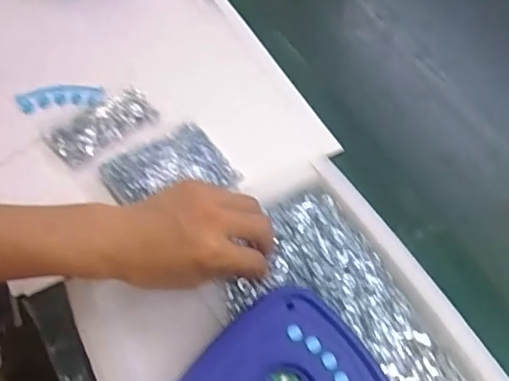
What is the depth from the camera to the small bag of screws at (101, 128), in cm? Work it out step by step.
Edges: (54, 154), (147, 99)
Actual size across the line of sight: about 12.4 cm
Size in the image = sqrt((147 - 54)^2 + (154 - 99)^2) = 108 px
Focal length: about 540 px
Depth = focal length * actual size / size in the image = 540 * 12.4 / 108 = 62.0 cm
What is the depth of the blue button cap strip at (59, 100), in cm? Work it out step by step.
Edges: (15, 103), (104, 90)
Actual size across the line of sight: about 10.7 cm
Size in the image = sqrt((104 - 15)^2 + (103 - 90)^2) = 90 px
Depth = focal length * actual size / size in the image = 540 * 10.7 / 90 = 64.2 cm
